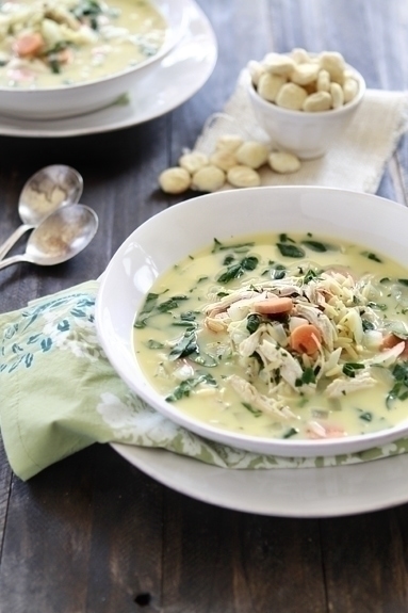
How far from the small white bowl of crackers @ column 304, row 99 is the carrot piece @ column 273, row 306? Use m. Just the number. 0.266
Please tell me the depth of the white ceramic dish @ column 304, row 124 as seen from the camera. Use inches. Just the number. 39.4
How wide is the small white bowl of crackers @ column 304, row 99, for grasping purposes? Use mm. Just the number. 83
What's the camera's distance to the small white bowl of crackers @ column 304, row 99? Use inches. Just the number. 39.3
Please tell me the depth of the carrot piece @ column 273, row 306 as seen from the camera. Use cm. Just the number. 78.5
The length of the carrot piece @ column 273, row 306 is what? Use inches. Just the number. 0.9
